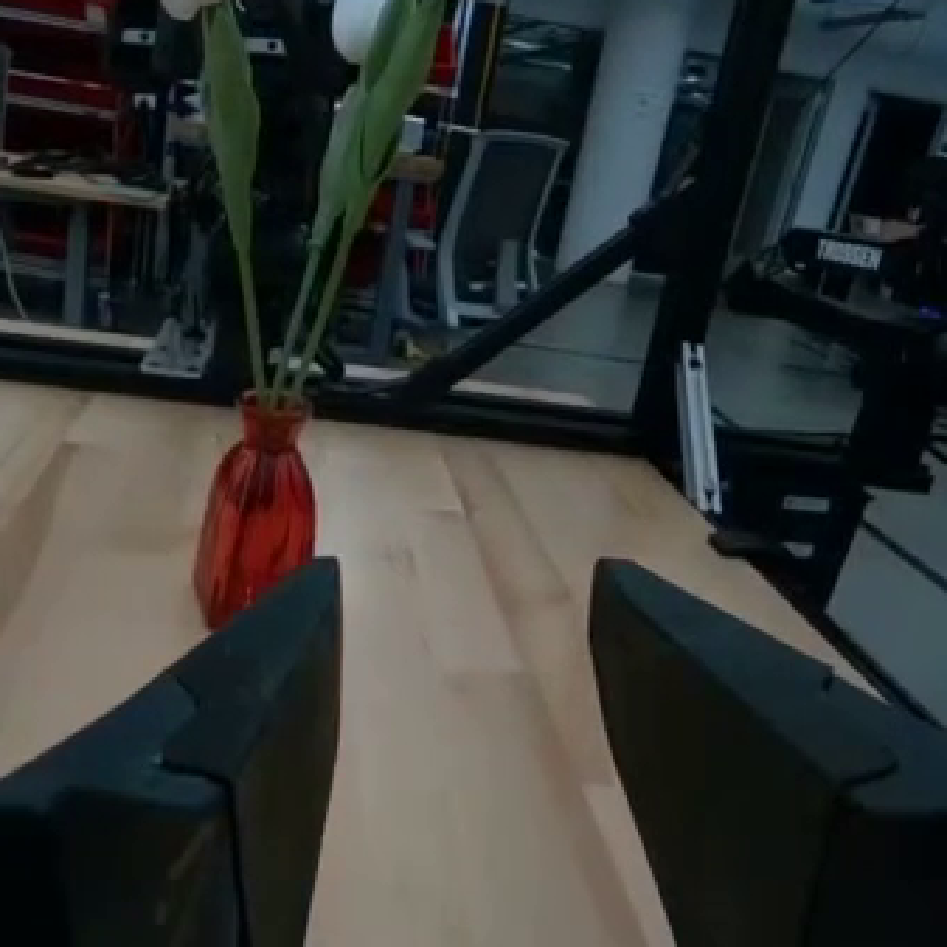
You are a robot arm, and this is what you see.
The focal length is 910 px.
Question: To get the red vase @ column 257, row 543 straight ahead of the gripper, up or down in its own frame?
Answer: down

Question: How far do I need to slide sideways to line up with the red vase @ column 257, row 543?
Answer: left 7.7 centimeters

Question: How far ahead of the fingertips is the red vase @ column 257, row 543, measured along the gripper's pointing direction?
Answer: 29.4 centimeters

